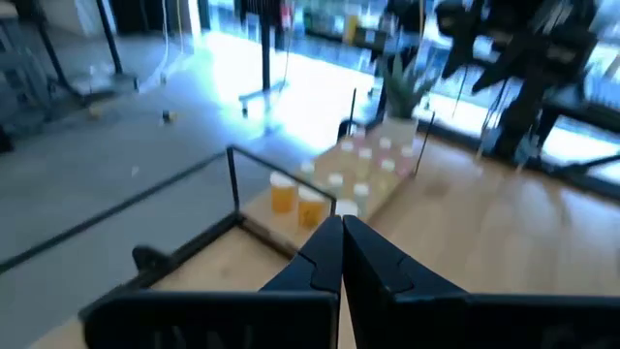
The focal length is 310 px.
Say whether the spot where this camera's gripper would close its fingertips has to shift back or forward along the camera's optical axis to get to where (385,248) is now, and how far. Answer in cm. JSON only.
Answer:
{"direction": "back", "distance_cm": 3.2}

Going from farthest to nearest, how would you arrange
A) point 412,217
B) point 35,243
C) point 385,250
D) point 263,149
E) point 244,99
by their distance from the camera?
point 244,99 → point 263,149 → point 35,243 → point 412,217 → point 385,250

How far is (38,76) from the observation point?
8.087 feet

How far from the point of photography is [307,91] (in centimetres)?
349.8

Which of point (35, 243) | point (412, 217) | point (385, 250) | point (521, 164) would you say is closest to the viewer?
point (385, 250)

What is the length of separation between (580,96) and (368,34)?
132.9 centimetres

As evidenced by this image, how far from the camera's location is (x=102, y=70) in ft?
11.11

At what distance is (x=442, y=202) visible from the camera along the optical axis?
0.70 metres

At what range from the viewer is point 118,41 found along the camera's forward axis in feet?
14.08

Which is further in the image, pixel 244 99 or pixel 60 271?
pixel 244 99

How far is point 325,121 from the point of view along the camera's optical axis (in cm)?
296.0

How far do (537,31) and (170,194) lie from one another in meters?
2.04

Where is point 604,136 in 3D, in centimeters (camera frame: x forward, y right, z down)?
(101.9, 95.9, -13.5)

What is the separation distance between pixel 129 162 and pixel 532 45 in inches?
96.30

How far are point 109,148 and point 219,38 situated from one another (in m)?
2.79

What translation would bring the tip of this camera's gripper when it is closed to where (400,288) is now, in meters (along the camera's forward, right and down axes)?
(-0.050, 0.007, 0.002)

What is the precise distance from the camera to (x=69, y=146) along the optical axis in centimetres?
231.3

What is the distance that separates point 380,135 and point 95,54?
13.875ft

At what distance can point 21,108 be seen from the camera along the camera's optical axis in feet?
8.42

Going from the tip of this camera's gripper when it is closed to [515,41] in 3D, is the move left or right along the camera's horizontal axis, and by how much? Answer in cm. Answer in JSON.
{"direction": "right", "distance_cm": 21.9}

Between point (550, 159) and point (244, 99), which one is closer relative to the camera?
point (550, 159)

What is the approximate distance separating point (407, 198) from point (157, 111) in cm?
282.1

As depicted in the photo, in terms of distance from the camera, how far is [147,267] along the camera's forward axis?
0.49 meters

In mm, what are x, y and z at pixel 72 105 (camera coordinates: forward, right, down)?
(2753, -2137, -642)

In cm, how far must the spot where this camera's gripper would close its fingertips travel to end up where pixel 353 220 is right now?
1.4

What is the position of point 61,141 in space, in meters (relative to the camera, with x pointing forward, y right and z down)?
(2.361, -1.914, -0.277)
